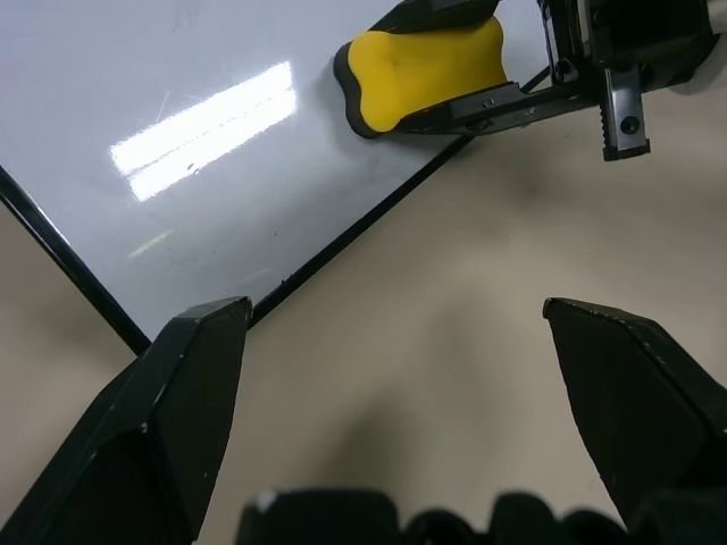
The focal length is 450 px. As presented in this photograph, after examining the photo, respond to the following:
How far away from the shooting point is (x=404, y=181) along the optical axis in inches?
7.96

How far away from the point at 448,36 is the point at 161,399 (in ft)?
0.58

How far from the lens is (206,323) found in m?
0.08

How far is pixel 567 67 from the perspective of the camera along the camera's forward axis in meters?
0.17

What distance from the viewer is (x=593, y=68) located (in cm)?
16.9

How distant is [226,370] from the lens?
0.284 ft

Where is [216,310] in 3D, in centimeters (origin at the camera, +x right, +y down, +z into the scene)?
(-2.9, 0.7, 8.7)

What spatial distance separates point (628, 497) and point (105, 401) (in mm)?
82

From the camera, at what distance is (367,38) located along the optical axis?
172mm

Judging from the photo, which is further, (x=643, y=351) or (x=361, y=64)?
(x=361, y=64)

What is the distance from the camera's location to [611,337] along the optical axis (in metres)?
0.08

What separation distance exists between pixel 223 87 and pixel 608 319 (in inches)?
5.55

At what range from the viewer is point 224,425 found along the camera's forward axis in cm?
8.4

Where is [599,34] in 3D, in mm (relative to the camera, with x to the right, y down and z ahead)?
(83, -84, 155)

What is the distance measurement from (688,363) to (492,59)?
6.38 inches

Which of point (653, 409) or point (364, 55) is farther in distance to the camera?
point (364, 55)

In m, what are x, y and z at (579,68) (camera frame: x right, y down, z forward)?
(0.082, -0.079, 0.169)

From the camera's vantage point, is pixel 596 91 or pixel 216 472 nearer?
pixel 216 472

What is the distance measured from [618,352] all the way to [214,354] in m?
0.07

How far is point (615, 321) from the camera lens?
7.9 cm

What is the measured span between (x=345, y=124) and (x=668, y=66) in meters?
0.12
